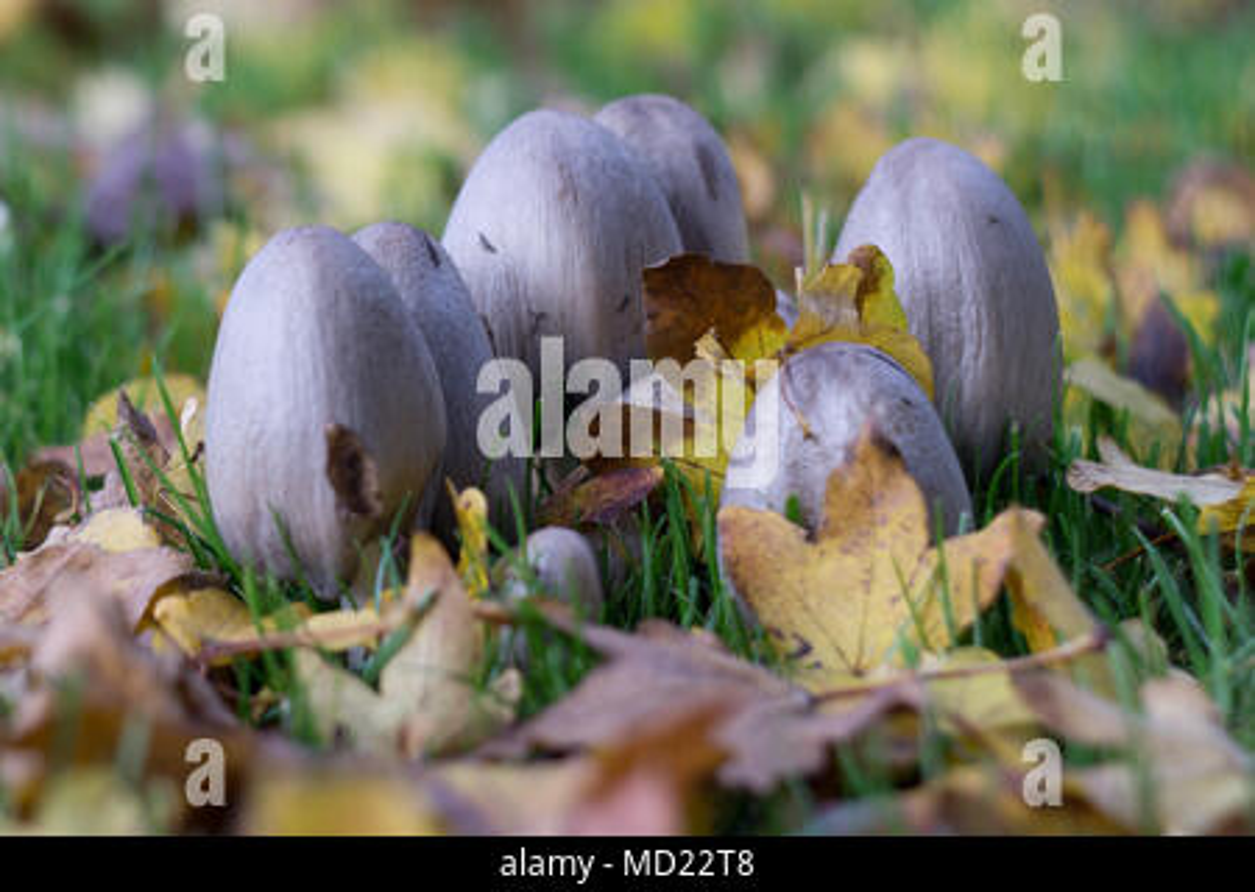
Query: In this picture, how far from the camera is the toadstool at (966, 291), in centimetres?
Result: 39.9 centimetres
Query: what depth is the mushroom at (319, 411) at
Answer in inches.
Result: 13.8 inches
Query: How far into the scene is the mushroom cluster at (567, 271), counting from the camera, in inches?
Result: 15.9 inches
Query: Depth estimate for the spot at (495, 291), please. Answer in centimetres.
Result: 40.9 centimetres
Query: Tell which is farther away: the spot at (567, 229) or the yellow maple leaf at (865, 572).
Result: the spot at (567, 229)
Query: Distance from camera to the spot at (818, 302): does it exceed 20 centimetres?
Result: yes
